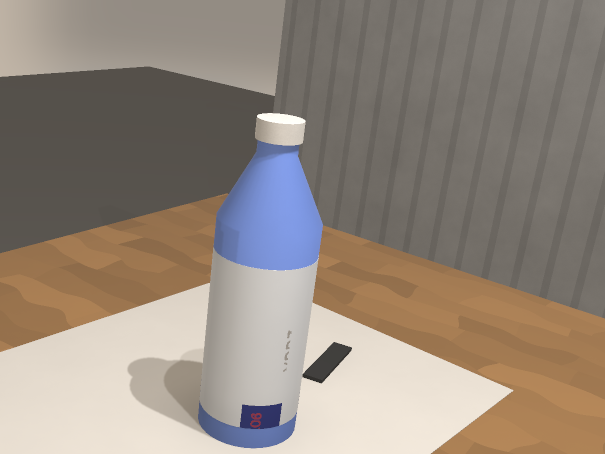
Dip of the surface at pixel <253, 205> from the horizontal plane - 63°
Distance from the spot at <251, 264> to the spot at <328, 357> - 197 mm
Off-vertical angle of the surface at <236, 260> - 1°
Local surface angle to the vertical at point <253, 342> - 0°
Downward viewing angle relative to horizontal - 19°
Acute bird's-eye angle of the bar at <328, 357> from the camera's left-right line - 67°
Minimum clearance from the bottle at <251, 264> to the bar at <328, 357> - 46 mm
